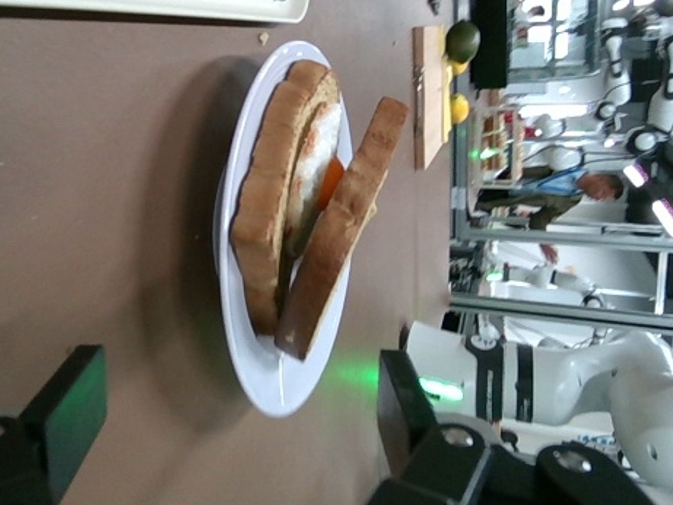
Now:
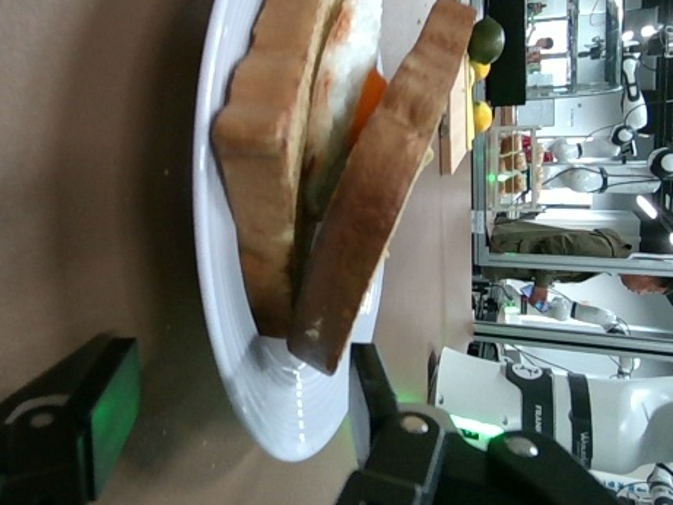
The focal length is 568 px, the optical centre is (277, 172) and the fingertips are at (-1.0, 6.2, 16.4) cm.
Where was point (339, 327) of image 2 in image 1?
[305, 336]
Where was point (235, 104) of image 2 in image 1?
[242, 213]
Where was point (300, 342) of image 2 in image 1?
[281, 341]
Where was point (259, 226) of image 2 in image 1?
[256, 278]
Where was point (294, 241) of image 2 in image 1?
[278, 283]
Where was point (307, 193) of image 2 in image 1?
[287, 246]
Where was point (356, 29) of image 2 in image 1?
[319, 142]
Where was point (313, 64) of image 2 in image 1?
[290, 173]
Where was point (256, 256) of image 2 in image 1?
[254, 291]
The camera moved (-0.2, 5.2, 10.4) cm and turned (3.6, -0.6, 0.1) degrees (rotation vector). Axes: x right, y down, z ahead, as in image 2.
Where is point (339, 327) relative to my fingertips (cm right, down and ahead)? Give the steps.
Same point in image 1: (305, 336)
Lens distortion: small
Without the rotation = (305, 336) rotated by (-3.6, 0.6, -0.1) degrees = (312, 375)
Disparity in y = 375 - 327 = 48 px
Pixels from centre = 375 - 172 = 203 px
Depth = (focal length * move down - pixels from centre * move ahead) / disparity = (568 * 5.2 - 203 * 10.4) / 48 = (2953.6 - 2111.2) / 48 = 842.4 / 48 = 17.6 cm
Right of the camera = (x - centre x) * depth / focal length = (339 - 277) * 17.6 / 568 = 1.9 cm
Down from the camera = (y - centre y) * depth / focal length = (327 - 172) * 17.6 / 568 = 4.8 cm
From the fingertips = (right, down, depth) - fingertips = (1.9, 4.8, 17.6) - (-1.0, 6.2, 16.4) = (2.9, -1.4, 1.2) cm
Would closing now pinch that exact spot? maybe
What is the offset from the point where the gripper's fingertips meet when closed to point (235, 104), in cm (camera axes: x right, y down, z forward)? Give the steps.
Same point in image 1: (242, 213)
Lens distortion: small
Without the rotation = (242, 213) rotated by (-3.6, 0.6, -0.1) degrees = (248, 249)
Disparity in y = 249 - 104 = 145 px
Pixels from centre = 249 - 172 = 77 px
Depth = (focal length * move down - pixels from centre * move ahead) / disparity = (568 * 5.2 - 77 * 10.4) / 145 = (2953.6 - 800.8) / 145 = 2152.8 / 145 = 14.8 cm
Right of the camera = (x - centre x) * depth / focal length = (235 - 277) * 14.8 / 568 = -1.1 cm
Down from the camera = (y - centre y) * depth / focal length = (104 - 172) * 14.8 / 568 = -1.8 cm
From the fingertips = (right, down, depth) - fingertips = (-1.1, -1.8, 14.8) - (-1.0, 6.2, 16.4) = (-0.1, -8.0, -1.6) cm
Would closing now pinch that exact spot? no
